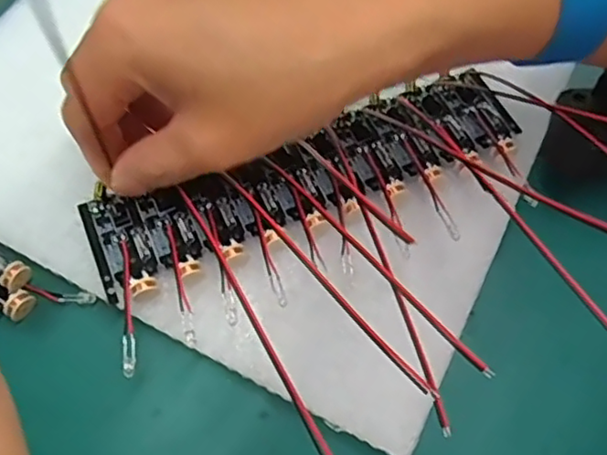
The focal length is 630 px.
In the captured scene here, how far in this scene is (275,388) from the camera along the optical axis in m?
0.21

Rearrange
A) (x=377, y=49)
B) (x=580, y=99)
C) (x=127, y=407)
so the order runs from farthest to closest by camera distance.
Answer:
1. (x=580, y=99)
2. (x=127, y=407)
3. (x=377, y=49)

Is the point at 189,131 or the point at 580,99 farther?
the point at 580,99

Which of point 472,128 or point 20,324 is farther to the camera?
point 472,128

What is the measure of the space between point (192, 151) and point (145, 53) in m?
0.03

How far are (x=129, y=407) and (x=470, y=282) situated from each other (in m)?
0.12

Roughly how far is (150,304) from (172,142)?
0.06 meters

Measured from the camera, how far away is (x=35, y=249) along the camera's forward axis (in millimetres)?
220

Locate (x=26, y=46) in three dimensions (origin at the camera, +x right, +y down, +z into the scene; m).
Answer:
(-0.113, -0.074, 0.258)

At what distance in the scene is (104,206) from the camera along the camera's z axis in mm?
225

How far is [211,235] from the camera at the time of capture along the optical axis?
221 mm

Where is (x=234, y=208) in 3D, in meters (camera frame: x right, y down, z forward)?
(-0.025, -0.007, 0.226)

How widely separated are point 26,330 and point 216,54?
120mm

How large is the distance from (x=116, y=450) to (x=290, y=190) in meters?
0.11

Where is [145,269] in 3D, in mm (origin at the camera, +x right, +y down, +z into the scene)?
(-53, 14, 214)

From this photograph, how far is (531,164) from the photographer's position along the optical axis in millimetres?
250

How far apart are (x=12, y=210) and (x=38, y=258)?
23 millimetres

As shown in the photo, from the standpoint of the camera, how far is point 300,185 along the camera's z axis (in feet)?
0.76

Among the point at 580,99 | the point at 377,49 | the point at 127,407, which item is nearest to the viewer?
the point at 377,49

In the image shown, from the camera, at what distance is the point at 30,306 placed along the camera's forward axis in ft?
0.71

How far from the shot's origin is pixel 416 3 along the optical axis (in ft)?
0.56

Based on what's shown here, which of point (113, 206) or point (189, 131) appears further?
point (113, 206)

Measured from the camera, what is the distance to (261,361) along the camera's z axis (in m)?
0.21
